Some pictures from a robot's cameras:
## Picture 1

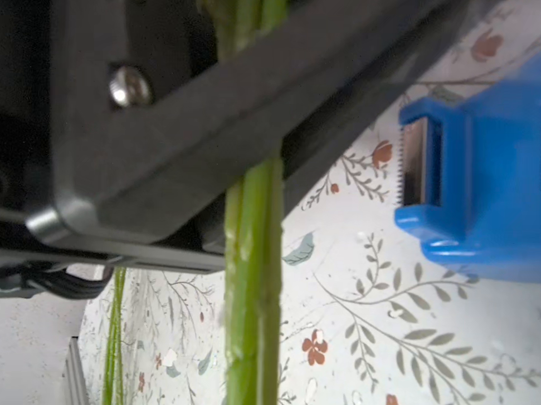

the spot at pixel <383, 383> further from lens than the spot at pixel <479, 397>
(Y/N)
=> Y
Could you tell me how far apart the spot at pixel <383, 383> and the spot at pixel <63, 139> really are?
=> 14.3 centimetres
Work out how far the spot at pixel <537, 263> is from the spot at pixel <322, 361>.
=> 11.0 centimetres
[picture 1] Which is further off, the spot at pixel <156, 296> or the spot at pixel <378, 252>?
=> the spot at pixel <156, 296>
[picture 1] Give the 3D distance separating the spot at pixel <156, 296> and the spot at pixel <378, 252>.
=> 27.9 centimetres
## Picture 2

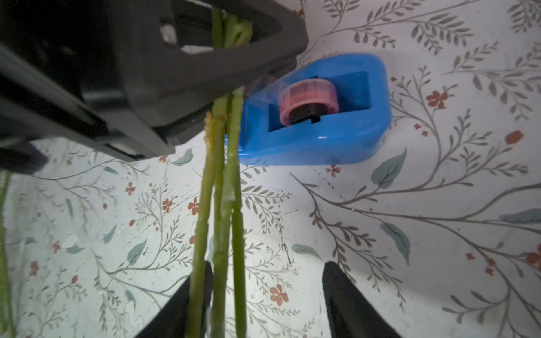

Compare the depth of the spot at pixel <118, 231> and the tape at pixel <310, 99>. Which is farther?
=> the spot at pixel <118, 231>
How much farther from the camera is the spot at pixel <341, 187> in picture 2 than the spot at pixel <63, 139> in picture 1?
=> 8.5 centimetres
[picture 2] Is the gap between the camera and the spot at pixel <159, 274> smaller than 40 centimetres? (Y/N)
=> Y
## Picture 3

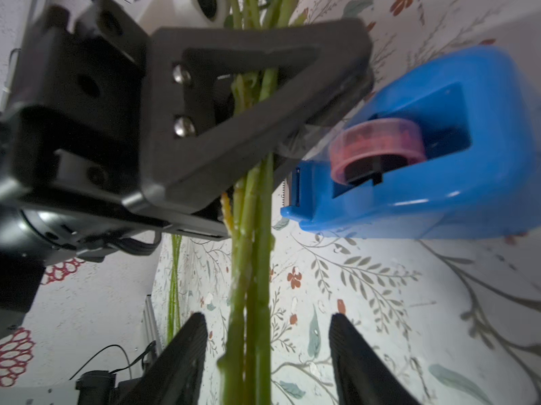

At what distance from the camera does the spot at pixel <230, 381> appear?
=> 6.4 centimetres
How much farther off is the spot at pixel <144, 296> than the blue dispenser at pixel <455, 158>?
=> 65.0 centimetres
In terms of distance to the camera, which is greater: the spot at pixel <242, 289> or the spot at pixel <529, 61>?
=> the spot at pixel <529, 61>
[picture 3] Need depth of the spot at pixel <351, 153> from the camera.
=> 9.0 centimetres
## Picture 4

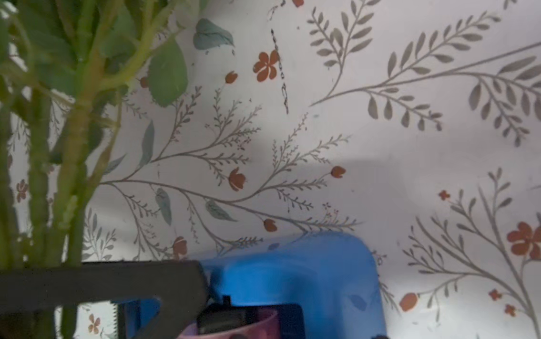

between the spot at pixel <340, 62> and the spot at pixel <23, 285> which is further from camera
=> the spot at pixel <340, 62>
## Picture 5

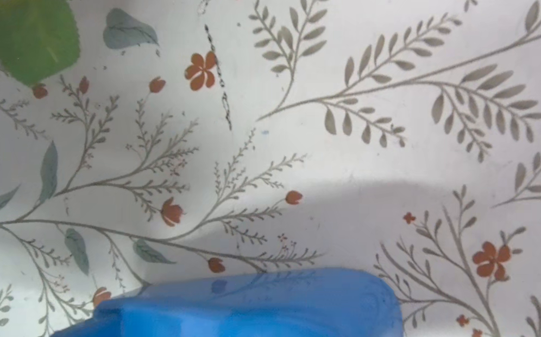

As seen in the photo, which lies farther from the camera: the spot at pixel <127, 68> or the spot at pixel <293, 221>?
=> the spot at pixel <127, 68>
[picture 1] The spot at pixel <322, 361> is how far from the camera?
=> 17.9 centimetres
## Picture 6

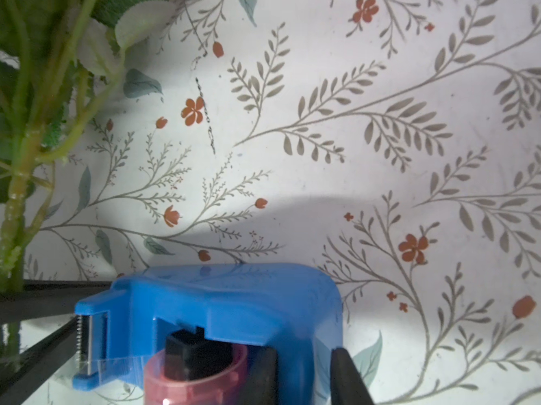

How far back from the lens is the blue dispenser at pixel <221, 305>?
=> 9.9 centimetres
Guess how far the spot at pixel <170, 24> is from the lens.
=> 18.5 centimetres
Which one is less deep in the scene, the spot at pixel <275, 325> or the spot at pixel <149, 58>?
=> the spot at pixel <275, 325>
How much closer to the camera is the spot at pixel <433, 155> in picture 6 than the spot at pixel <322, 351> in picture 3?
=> 3.9 centimetres
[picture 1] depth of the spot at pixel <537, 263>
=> 9.6 centimetres
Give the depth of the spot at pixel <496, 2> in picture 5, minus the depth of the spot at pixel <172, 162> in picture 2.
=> -8.0 centimetres
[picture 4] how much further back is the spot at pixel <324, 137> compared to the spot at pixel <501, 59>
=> 3.7 centimetres
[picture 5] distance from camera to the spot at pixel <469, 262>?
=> 11.8 centimetres
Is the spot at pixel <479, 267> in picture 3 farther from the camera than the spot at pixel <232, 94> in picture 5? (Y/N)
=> N
